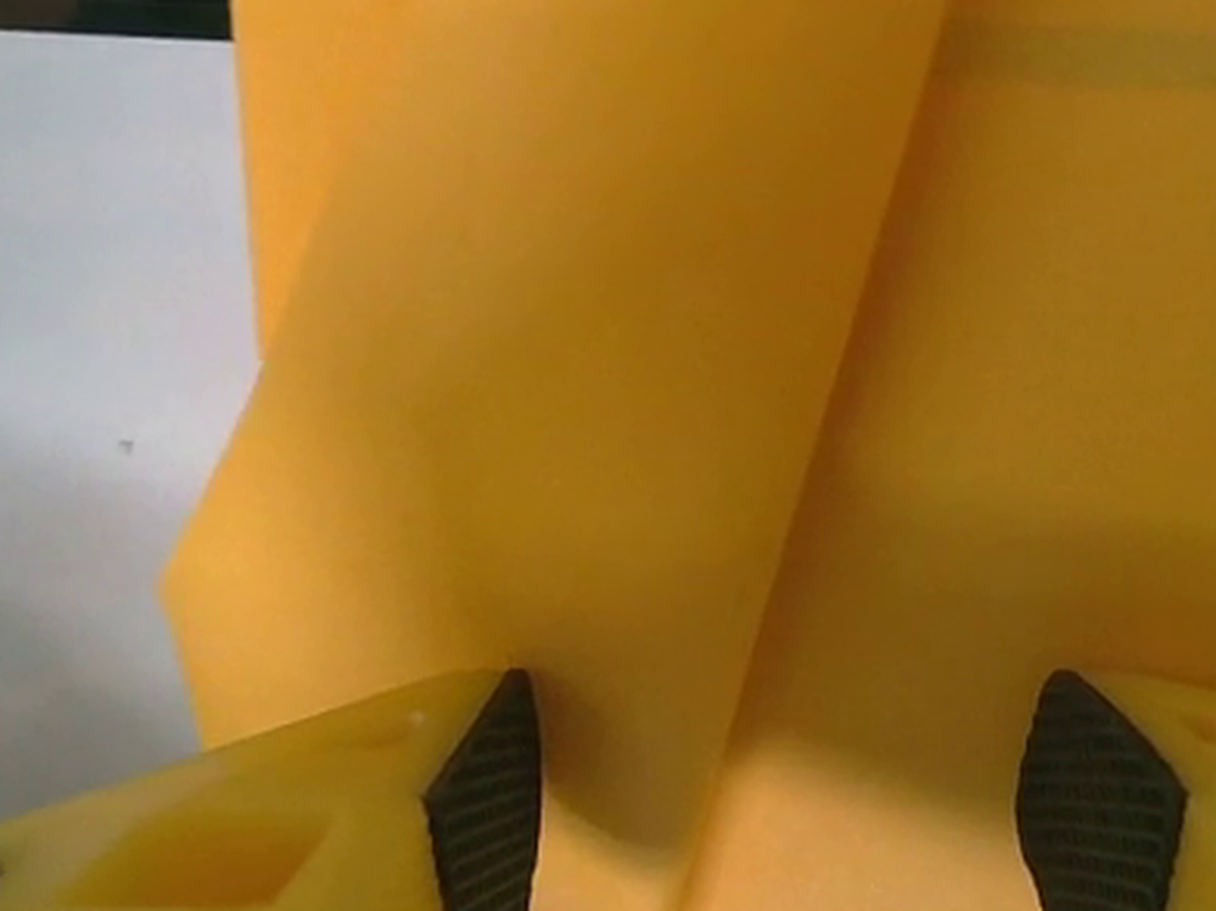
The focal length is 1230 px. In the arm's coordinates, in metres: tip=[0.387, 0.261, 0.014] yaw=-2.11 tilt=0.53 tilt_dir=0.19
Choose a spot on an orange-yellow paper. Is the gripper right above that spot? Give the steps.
Orange-yellow paper: pixel (520, 446)
Where the gripper would land: (823, 701)
Offset right in the image: about -0.017 m
Offset up in the image: about 0.023 m
Image right, in the arm's axes = (cos(yaw), sin(yaw)) = (cos(-2.11), sin(-2.11)) = (-0.513, -0.858)
Image up, in the arm's axes = (-sin(yaw), cos(yaw)) = (0.858, -0.513)
Move = offset right * image right + offset up * image up = -0.017 * (-0.513, -0.858) + 0.023 * (0.858, -0.513) = (0.028, 0.003) m
Target = tip + move = (0.387, 0.261) + (0.028, 0.003) = (0.415, 0.264) m
Distance to move = sqrt(0.028^2 + 0.003^2) = 0.028 m
Lined up (within 0.02 m)? 0.028 >= 0.02, so no
